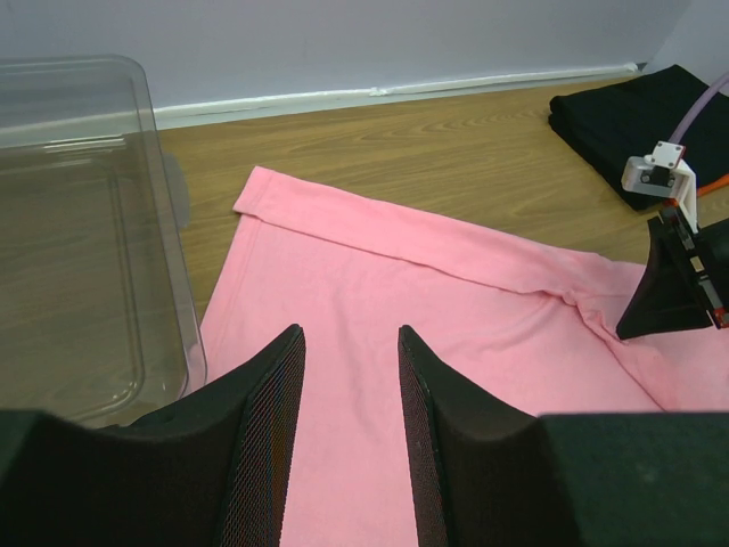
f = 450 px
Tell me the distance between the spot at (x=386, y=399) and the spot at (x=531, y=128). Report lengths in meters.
0.483 m.
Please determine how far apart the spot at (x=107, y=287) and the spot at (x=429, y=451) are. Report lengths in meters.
0.441 m.
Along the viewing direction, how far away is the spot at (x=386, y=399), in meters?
0.411 m.
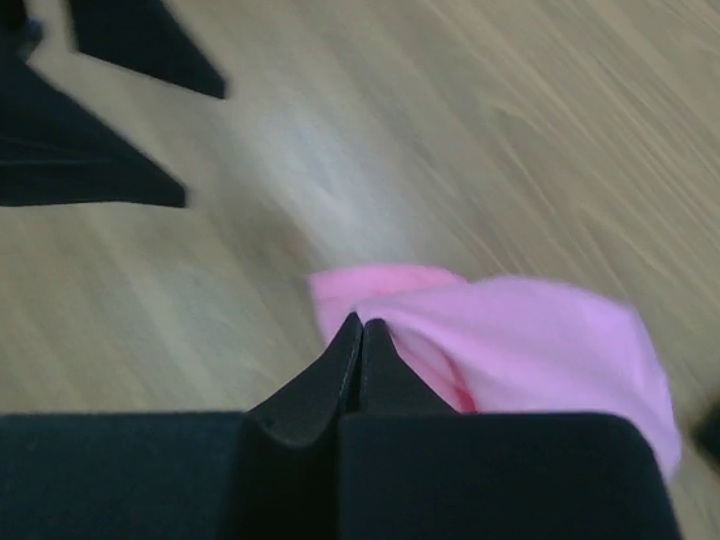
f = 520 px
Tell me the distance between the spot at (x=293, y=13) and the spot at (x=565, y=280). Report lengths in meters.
0.325 m.
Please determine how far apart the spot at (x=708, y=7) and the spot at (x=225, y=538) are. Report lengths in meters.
0.550 m.
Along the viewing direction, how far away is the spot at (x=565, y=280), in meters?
0.389 m.
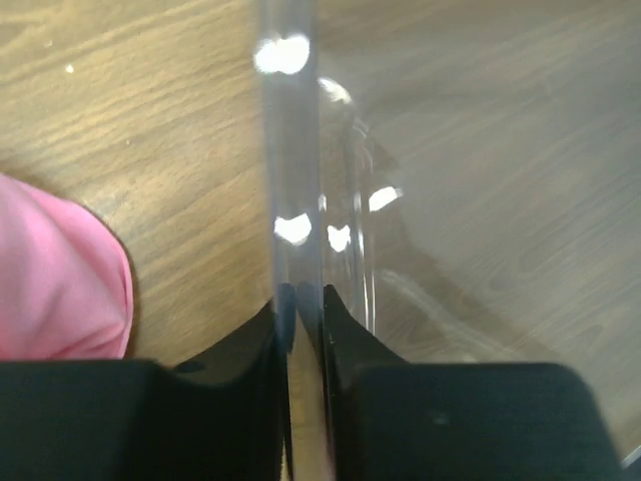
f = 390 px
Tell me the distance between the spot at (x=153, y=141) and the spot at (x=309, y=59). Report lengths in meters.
0.081 m.
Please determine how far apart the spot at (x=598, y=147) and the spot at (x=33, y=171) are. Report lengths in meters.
0.308 m.
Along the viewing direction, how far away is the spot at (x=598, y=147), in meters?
0.247 m.
